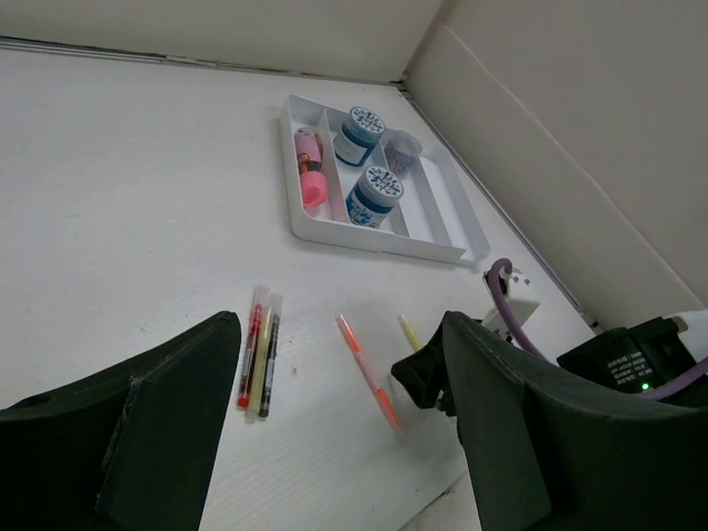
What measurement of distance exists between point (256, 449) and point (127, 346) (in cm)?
15.0

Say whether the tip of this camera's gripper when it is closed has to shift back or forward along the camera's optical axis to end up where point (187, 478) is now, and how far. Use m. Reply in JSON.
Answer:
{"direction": "back", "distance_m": 0.046}

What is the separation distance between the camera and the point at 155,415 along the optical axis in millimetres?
88

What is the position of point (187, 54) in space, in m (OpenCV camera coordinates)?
(-0.275, -0.351, 0.694)

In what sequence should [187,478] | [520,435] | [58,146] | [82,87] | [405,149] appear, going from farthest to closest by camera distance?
[405,149], [82,87], [58,146], [187,478], [520,435]

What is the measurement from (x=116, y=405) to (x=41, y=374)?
355 mm

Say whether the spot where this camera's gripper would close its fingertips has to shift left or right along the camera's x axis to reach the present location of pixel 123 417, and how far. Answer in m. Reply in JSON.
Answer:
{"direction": "left", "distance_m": 0.035}

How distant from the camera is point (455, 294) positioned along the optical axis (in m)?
0.647

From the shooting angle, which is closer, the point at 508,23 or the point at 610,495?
the point at 610,495

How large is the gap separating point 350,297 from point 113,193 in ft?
0.975

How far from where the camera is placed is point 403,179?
0.758 metres

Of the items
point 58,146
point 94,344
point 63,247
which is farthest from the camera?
point 58,146

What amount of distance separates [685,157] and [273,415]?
2.375 feet

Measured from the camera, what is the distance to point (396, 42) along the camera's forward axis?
92.5 centimetres

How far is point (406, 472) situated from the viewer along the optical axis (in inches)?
17.53

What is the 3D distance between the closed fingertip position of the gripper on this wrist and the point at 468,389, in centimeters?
5.1

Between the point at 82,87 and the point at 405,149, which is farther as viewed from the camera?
the point at 405,149

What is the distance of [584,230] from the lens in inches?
31.96

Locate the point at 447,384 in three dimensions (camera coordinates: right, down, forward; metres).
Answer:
(0.089, 0.111, 0.427)

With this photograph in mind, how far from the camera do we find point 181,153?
1.838 feet

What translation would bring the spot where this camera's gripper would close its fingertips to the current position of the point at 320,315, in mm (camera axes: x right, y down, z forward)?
(-38, 36, 361)

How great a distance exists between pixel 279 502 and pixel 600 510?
1.216ft

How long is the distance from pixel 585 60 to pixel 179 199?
712 millimetres

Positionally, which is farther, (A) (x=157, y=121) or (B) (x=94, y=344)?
(A) (x=157, y=121)

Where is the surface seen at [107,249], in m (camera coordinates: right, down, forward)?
(-0.254, -0.023, 0.437)

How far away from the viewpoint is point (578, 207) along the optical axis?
0.812m

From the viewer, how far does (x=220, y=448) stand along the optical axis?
378mm
